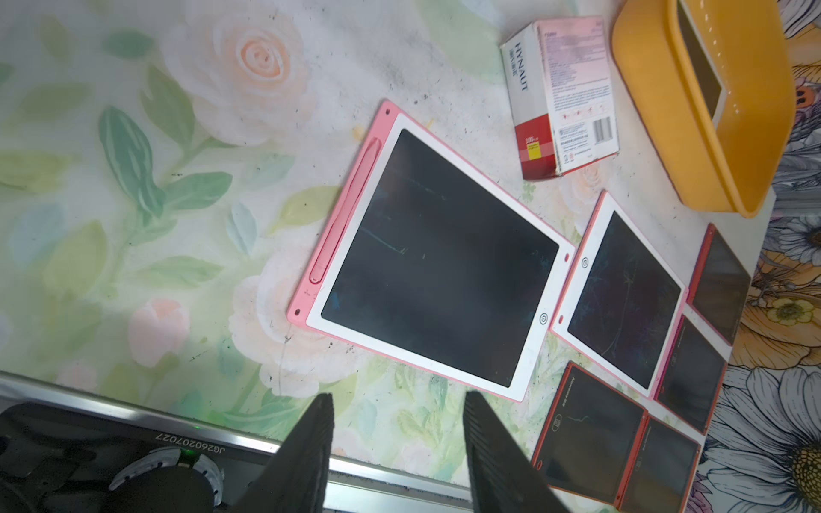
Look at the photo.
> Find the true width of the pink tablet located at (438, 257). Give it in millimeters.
My estimate is 191 mm.
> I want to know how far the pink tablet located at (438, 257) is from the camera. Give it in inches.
The pink tablet located at (438, 257) sits about 10.9 in away.
